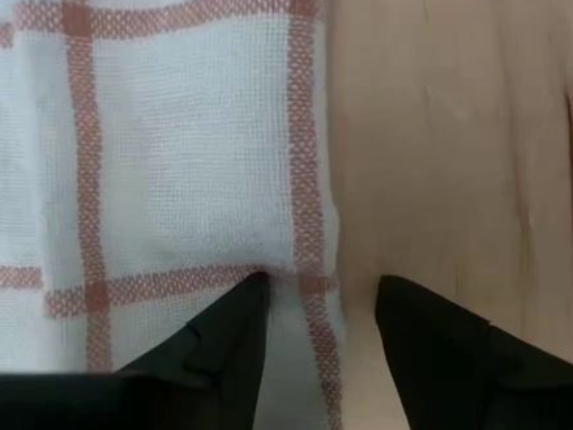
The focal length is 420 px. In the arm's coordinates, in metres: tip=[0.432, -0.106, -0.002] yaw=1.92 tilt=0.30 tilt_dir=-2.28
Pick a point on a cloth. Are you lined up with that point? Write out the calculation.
Cloth: at (98, 169)
Going straight down, the gripper lands at: (328, 294)
Error right in the image: about -0.057 m
Error up in the image: about 0.033 m
Image right, in the arm's axes = (cos(yaw), sin(yaw)) = (cos(1.92), sin(1.92)) = (-0.342, 0.940)
Image up, in the arm's axes = (-sin(yaw), cos(yaw)) = (-0.940, -0.342)
Move = error right * image right + error up * image up = -0.057 * (-0.342, 0.940) + 0.033 * (-0.940, -0.342) = (-0.012, -0.065) m
Target = tip + move = (0.432, -0.106) + (-0.012, -0.065) = (0.420, -0.171) m
Length of the move = sqrt((-0.012)^2 + (-0.065)^2) = 0.066 m
Lined up (within 0.02 m)? 0.066 >= 0.02, so no
